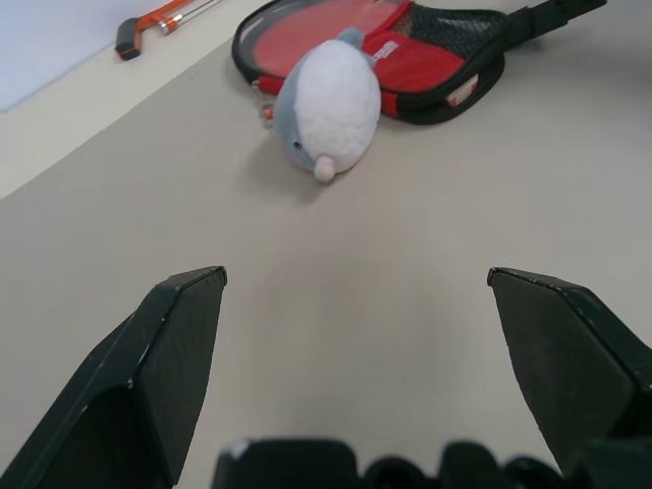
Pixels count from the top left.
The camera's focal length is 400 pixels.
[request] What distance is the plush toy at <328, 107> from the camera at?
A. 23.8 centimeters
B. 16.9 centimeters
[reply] A
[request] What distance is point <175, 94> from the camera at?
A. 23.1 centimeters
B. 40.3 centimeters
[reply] B
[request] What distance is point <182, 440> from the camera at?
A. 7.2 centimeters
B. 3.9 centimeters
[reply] A
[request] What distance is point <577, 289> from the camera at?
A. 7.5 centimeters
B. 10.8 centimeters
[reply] A
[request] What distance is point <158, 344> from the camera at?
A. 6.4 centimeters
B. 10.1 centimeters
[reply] A
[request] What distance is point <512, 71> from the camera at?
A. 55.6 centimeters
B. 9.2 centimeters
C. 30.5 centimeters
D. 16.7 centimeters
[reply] C
